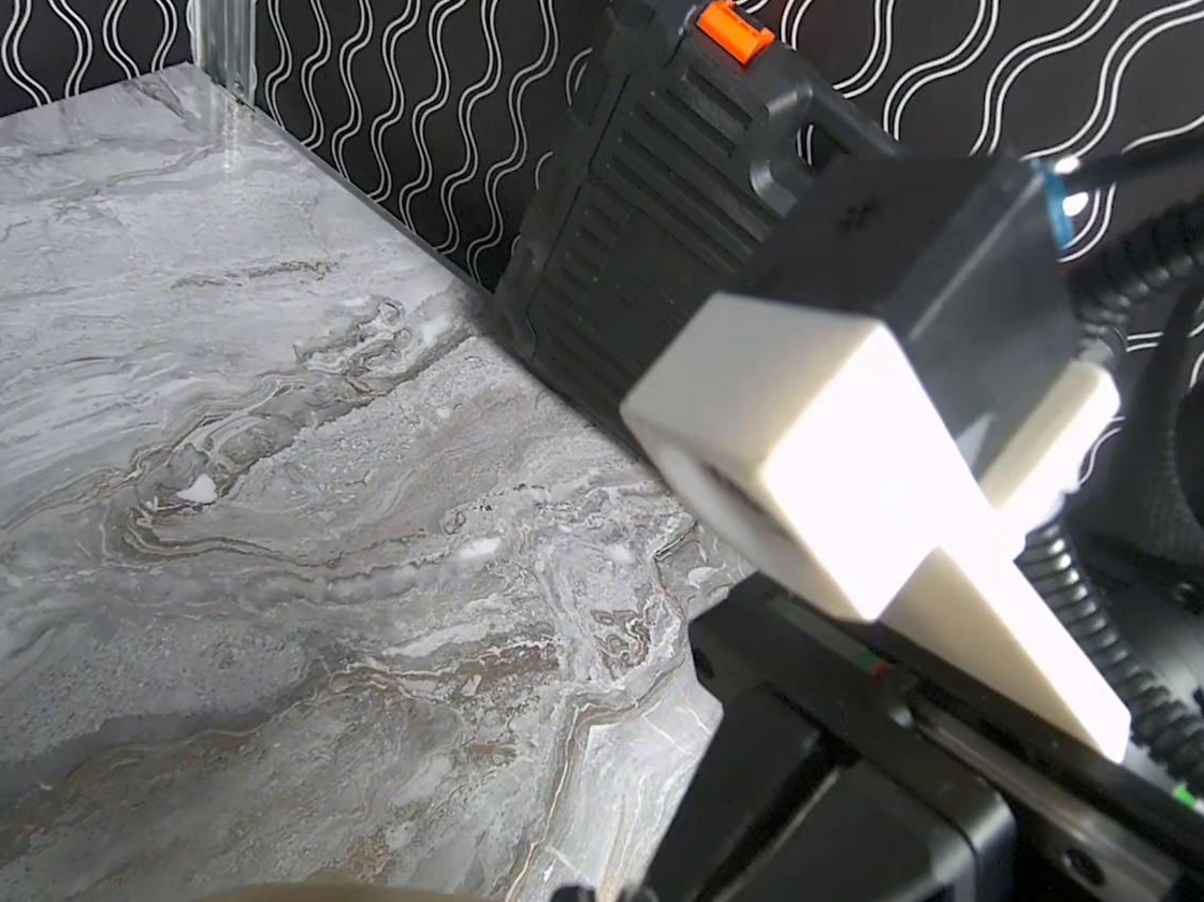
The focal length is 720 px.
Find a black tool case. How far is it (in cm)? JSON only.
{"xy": [700, 144], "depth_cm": 43.7}
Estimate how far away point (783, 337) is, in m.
0.086
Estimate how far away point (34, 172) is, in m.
0.510
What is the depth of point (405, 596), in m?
0.463
